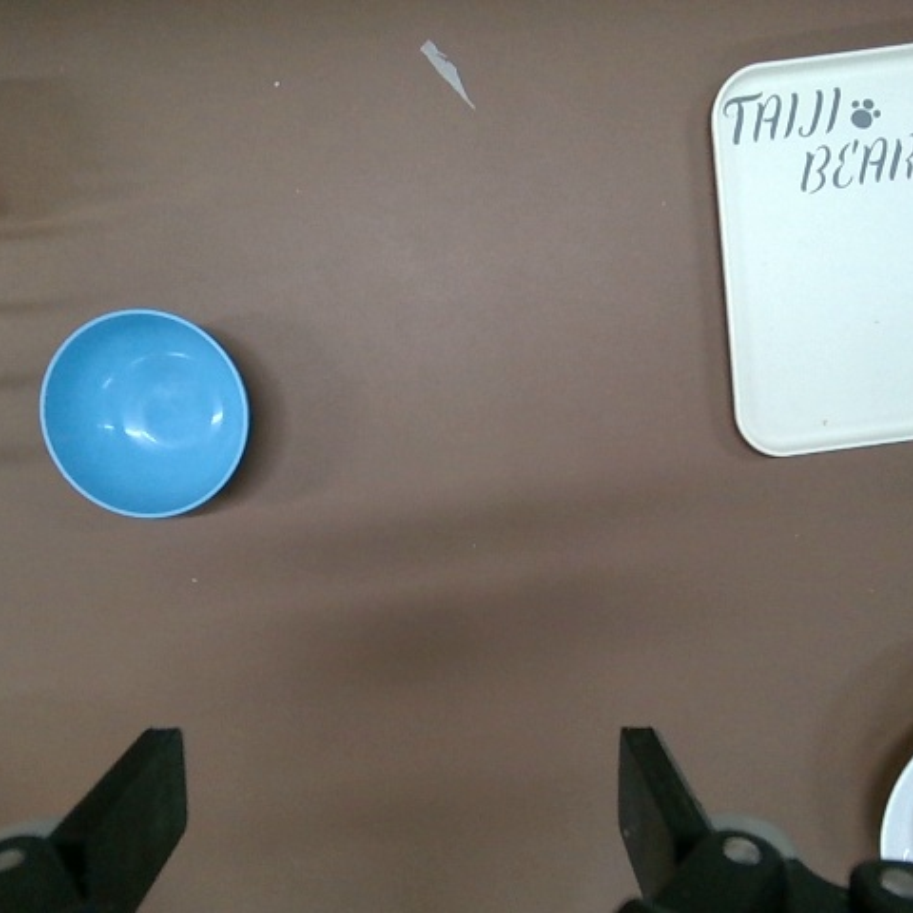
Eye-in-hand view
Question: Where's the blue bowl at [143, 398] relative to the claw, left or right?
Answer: left

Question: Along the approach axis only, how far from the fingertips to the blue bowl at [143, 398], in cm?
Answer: 35.5

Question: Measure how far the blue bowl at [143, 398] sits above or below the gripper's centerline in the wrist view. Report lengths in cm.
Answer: up 7.8

